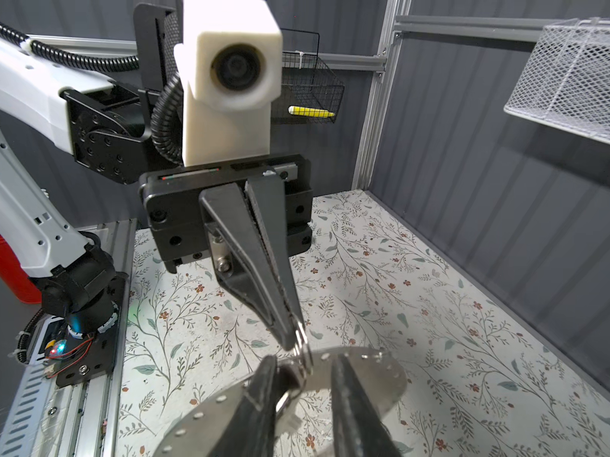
Find the depth of the spot at pixel (574,313). Roughly is fine.
48 cm

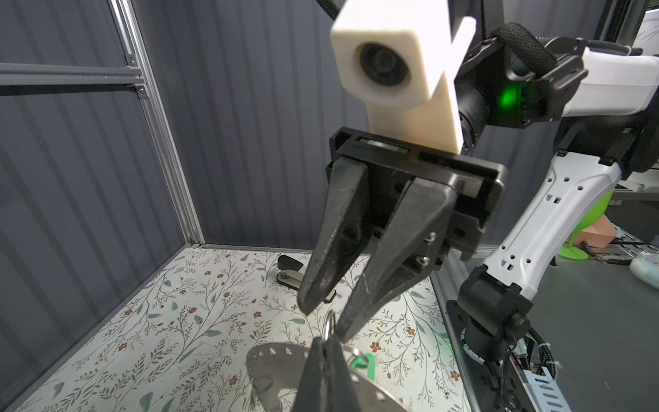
Find the depth of the spot at pixel (164,48). Roughly is fine.
59 cm

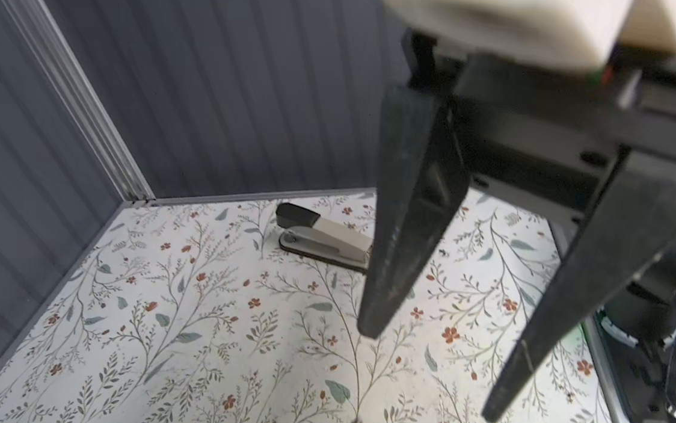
Find the depth of the spot at pixel (158,41). Roughly is fine.
64 cm

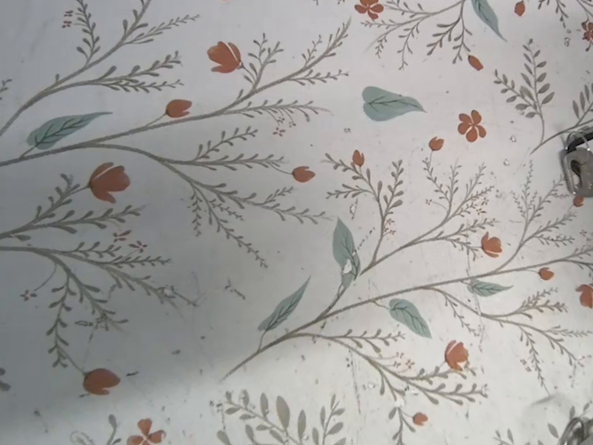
Find the depth of the spot at pixel (73,429). Roughly is fine.
19 cm

